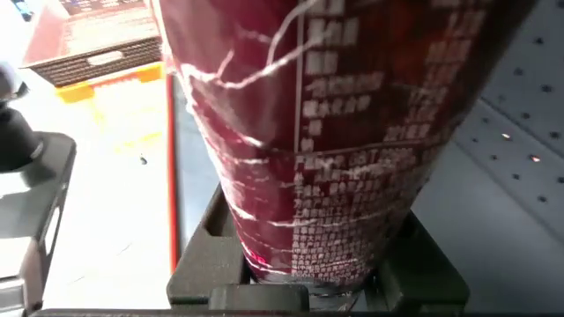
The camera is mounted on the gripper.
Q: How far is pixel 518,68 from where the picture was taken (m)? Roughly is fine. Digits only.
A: 0.24
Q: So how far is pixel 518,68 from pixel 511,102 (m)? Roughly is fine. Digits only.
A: 0.03
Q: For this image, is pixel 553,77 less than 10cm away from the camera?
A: No.
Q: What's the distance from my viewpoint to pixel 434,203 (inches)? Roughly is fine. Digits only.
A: 11
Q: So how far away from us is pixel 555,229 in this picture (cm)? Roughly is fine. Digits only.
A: 24
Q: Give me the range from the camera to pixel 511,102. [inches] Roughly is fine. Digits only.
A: 10
